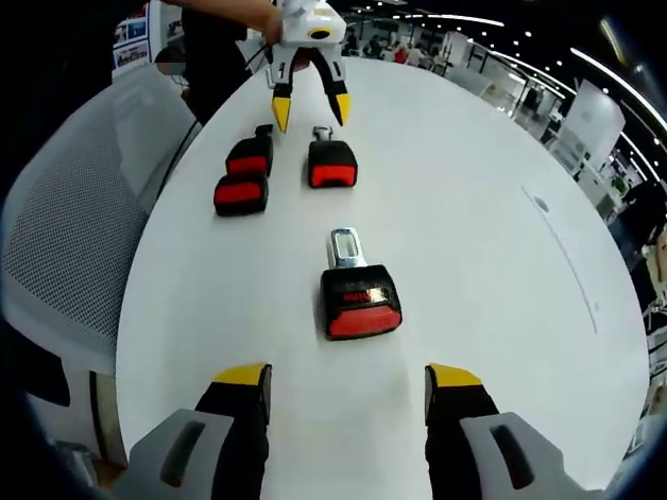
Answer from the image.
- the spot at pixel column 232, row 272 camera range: 17 cm
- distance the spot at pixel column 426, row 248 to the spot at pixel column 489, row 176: 24 cm
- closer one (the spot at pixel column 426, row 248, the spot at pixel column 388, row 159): The spot at pixel column 426, row 248
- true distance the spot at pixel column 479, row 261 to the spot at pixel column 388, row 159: 18 cm
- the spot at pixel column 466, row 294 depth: 18 cm
